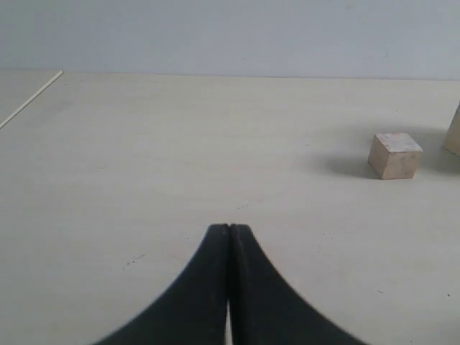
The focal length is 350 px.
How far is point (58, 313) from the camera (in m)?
0.29
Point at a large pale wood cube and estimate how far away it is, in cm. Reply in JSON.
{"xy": [451, 144], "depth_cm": 46.2}
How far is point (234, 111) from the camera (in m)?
0.56
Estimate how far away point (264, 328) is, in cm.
6.3
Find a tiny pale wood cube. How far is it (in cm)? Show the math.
Location: (395, 154)
Endpoints: (394, 134), (396, 178)
Size in the image = √((396 − 394)² + (178 − 134)²) = 44 px
Physical size ≈ 5.2 cm
Depth = focal length × physical size / size in the image = 350 × 5.2 / 44 = 41.4 cm
